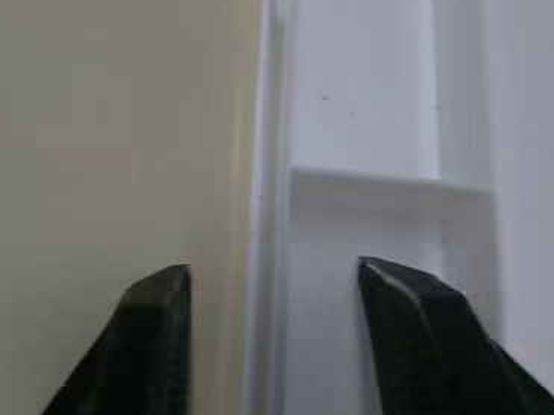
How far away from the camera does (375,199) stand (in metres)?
0.108

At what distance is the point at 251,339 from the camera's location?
9.4 centimetres

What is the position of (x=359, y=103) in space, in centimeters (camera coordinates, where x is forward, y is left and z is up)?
(11.1, -1.5, 1.9)

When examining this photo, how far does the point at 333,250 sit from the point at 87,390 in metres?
0.050

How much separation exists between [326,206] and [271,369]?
30 millimetres

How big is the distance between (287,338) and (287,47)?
55 mm

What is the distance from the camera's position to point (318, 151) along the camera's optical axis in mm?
107

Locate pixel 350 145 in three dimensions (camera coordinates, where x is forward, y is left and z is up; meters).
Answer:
(0.109, -0.013, 0.011)

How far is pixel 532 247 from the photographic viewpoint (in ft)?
0.372

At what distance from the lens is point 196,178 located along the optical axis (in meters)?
0.111

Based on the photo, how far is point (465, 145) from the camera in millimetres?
116

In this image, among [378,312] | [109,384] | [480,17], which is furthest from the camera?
[480,17]

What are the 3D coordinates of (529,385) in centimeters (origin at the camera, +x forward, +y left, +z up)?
(7.0, -2.9, -2.1)

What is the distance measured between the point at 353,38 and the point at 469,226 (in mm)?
42

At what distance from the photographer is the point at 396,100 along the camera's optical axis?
4.47 inches

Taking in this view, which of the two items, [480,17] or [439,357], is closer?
[439,357]

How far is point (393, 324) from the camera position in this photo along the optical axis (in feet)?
0.281

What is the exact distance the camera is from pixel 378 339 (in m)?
0.092

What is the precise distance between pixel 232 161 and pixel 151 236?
20 mm

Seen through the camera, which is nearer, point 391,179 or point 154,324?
point 154,324

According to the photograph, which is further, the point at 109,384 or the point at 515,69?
the point at 515,69

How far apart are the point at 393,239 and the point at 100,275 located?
0.053 metres

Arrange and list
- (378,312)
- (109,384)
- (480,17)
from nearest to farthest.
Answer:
(109,384) < (378,312) < (480,17)
